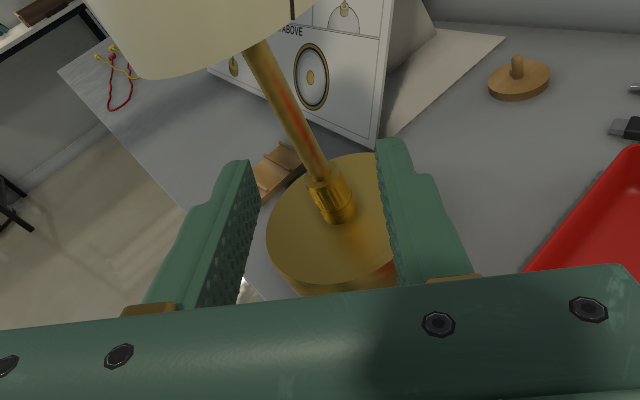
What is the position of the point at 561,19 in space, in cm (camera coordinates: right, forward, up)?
(23.4, 38.3, 17.5)

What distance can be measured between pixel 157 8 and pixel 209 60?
0.023 m

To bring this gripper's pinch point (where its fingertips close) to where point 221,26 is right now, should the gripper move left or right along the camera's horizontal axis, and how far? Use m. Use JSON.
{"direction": "left", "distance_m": 0.033}

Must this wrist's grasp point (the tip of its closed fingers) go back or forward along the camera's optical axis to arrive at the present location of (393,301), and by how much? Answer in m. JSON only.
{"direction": "back", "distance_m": 0.089}

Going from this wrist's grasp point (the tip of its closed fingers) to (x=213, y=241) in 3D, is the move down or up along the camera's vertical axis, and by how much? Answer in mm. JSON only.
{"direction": "down", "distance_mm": 22}

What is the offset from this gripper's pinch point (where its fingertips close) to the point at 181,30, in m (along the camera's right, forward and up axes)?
(-0.047, -0.013, 0.049)

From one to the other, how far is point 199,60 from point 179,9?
0.059 feet

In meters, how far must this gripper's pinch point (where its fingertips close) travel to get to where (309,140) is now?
0.083

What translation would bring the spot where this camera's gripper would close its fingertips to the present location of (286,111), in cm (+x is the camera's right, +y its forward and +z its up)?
(-1.6, 6.3, 3.7)

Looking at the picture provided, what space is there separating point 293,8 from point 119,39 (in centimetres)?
7.0

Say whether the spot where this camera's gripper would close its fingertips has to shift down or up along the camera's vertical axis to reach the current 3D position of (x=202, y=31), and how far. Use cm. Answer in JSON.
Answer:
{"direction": "up", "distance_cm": 4.8}

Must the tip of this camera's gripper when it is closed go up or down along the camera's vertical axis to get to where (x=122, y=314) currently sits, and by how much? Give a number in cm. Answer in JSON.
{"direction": "down", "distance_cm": 3.5}

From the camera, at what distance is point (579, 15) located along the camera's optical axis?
36.9 centimetres

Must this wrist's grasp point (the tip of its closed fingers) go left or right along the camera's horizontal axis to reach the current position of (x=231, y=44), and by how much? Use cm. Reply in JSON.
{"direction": "left", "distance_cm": 3.0}

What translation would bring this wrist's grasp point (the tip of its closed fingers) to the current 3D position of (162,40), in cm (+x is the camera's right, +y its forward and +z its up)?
(-5.5, -1.0, 4.7)

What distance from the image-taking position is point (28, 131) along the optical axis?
8.444 feet

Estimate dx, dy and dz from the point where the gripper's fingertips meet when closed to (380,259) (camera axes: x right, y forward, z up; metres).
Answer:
(0.039, 0.088, -0.047)

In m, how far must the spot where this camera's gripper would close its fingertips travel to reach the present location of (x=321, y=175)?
0.096

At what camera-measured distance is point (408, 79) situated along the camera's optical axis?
42.4 cm

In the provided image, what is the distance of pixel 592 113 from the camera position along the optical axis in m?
0.303
